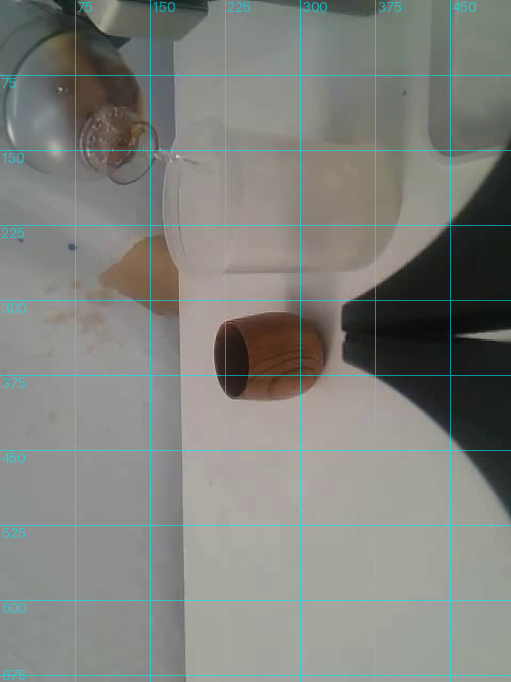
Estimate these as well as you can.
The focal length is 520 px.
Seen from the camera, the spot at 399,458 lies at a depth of 15.1 in.
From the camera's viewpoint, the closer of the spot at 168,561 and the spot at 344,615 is the spot at 344,615.
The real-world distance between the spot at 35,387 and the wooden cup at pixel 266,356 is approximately 14.0 in.
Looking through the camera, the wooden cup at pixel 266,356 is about 15.9 in away.
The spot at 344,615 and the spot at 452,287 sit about 17.4 in from each other.
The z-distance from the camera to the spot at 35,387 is 25.1 in.
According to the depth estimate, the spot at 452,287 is 2.9 in from the camera.
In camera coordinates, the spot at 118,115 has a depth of 9.4 in.
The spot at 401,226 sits 14.6 in from the camera.
